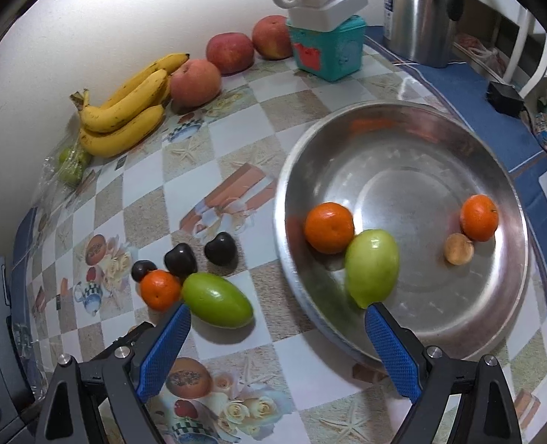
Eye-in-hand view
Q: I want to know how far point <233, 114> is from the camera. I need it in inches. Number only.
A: 9.7
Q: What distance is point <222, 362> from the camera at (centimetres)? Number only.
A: 15.3
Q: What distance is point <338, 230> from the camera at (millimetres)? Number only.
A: 145
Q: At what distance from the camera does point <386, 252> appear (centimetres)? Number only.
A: 12.8
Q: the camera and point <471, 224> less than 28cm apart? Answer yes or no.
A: yes
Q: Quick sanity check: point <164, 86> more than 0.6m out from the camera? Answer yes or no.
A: no
